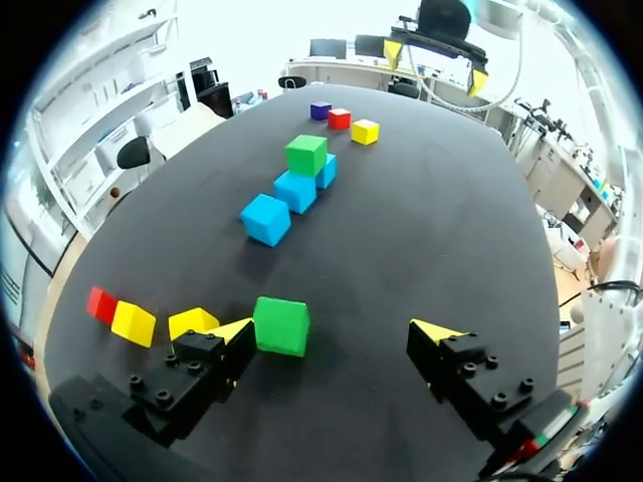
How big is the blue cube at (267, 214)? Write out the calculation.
Physical size ≈ 3.8 cm
Endpoints: (256, 238), (275, 199)
Size in pixels = √((275 - 256)² + (238 - 199)²) = 43 px
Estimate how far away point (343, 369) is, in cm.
12.7
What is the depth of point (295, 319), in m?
0.119
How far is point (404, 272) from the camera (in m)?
0.172
